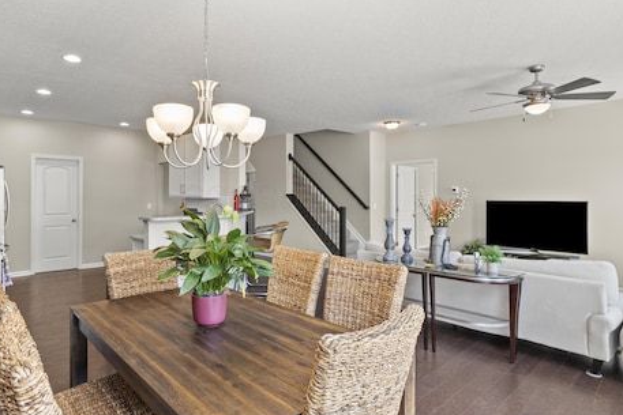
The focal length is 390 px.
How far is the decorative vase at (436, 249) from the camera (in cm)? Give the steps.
Edge pixels: (441, 226), (435, 266)
True size ~ 36.7 cm
Size in the image = sqrt((441 - 435)**2 + (266 - 226)**2) = 40 px
Depth = focal length * true size / size in the image = 390 * 36.7 / 40 = 357.8 cm
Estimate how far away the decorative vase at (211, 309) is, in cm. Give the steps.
Edge pixels: (191, 309), (227, 309)
True size ~ 15.6 cm
Size in the image = 227 - 191 = 36 px
Depth = focal length * true size / size in the image = 390 * 15.6 / 36 = 169.0 cm
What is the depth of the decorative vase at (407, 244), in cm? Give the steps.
Edge pixels: (407, 227), (407, 266)
True size ~ 36.7 cm
Size in the image = 266 - 227 = 39 px
Depth = focal length * true size / size in the image = 390 * 36.7 / 39 = 367.0 cm
